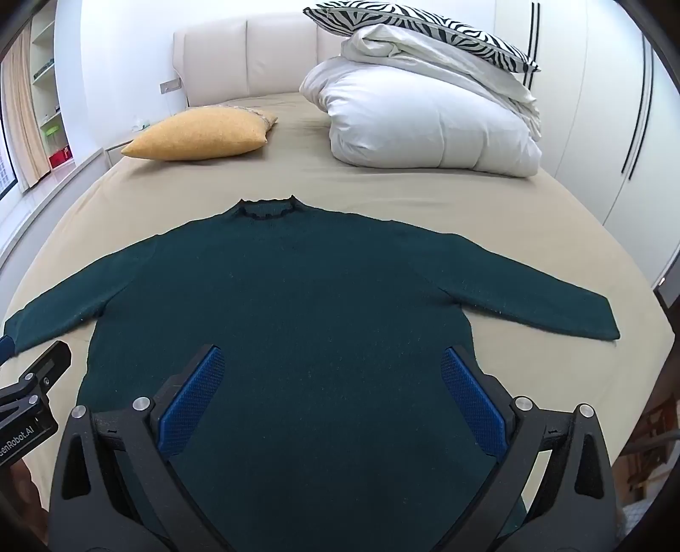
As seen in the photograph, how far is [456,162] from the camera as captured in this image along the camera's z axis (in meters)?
0.64

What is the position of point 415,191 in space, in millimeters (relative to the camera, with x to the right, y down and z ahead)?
(181, -188, 556)

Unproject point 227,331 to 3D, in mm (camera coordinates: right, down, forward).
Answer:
(-128, 68, 290)

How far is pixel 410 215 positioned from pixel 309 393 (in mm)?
376

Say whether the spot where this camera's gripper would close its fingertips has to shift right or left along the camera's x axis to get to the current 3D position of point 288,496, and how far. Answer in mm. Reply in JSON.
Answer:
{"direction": "left", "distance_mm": 43}

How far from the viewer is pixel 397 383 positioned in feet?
0.84

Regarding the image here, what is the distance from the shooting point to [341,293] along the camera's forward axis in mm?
341

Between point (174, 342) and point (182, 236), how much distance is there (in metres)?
0.21

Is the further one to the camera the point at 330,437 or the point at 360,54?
the point at 360,54

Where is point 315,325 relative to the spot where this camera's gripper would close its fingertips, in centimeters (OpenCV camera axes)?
(-2.4, 2.3, 17.7)

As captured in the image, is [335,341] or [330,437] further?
[335,341]

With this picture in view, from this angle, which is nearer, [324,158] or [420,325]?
[420,325]

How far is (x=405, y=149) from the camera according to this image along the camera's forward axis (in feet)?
1.94

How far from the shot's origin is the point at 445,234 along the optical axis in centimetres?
44.6

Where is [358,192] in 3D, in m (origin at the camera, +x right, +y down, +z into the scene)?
(0.050, -0.175, 0.536)

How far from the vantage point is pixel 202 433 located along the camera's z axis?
20.4cm

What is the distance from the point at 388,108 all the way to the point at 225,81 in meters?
1.46

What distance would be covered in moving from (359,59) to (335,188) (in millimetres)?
463

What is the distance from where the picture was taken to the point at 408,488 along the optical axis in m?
0.18

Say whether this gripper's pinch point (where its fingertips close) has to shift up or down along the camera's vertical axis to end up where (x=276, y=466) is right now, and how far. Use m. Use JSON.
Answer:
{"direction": "down", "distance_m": 0.141}

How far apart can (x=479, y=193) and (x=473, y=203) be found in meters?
0.08

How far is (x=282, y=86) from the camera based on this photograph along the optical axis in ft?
4.69

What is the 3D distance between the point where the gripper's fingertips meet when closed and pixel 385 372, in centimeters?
16.2

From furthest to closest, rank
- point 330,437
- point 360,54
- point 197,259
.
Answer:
point 360,54
point 197,259
point 330,437

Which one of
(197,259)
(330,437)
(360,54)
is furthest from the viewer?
(360,54)

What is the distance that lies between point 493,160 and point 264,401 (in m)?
0.81

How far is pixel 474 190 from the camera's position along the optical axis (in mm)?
599
